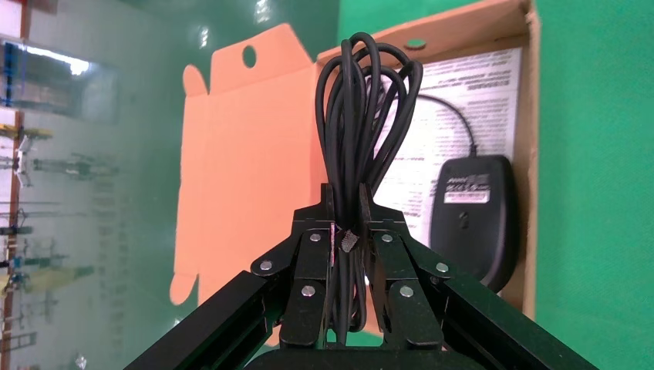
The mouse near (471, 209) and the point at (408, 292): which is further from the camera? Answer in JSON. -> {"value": "mouse near (471, 209)"}
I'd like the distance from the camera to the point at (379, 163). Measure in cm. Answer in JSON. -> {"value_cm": 16.3}
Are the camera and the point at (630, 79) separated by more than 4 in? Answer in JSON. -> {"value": true}
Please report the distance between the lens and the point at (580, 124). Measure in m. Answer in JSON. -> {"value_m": 0.216}
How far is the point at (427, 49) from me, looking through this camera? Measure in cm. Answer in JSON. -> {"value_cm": 26.7}
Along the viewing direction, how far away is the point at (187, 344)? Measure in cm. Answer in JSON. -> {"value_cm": 8.0}
